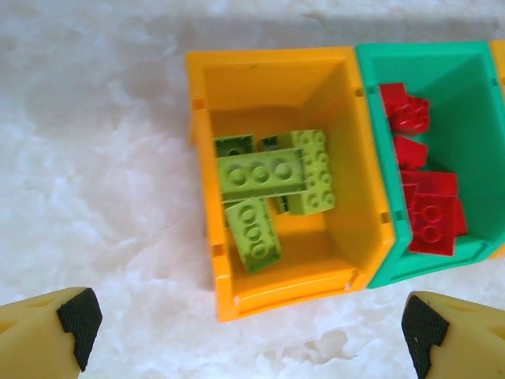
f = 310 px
[INFO] jaw alignment to the green bin seen at (473, 59) (cm; use signs: + is right and down): (18.2, -5.9)
[INFO] the red legos seen at (430, 213) left or right of hand: right
[INFO] gripper lateral delta to the lime green legos seen at (264, 174) (cm; count right as positive): 1.1
[INFO] camera-to-lime green legos seen at (264, 174) distance (cm): 22.3
[INFO] the green bin seen at (473, 59) axial distance ahead of gripper (cm): 20.3
[INFO] gripper advance needed to reach the red legos seen at (430, 213) (cm): 14.8
